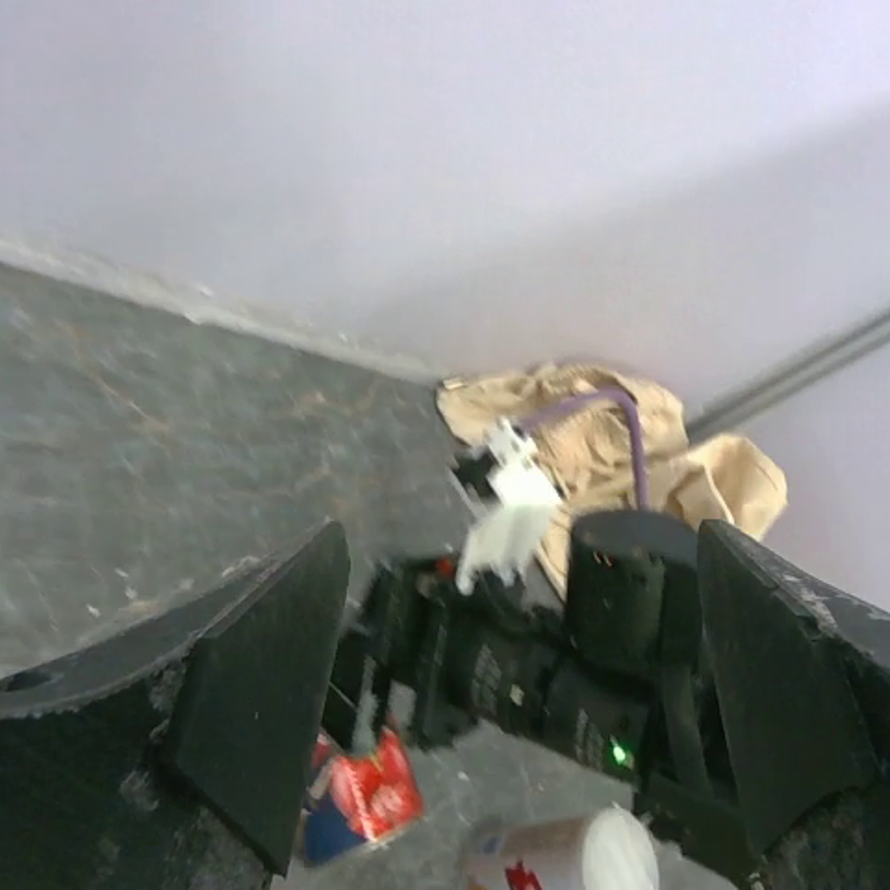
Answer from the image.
> Keeping the camera still, which direction would the tall can at pixel (599, 851) have to move to be centred left-to-right in the image? Choose left or right.
[A] left
[B] right
A
> Moving the tall can at pixel (599, 851) toward the dark can at pixel (364, 798): is that a move to the left or to the right in this view?
[A] left
[B] right
A
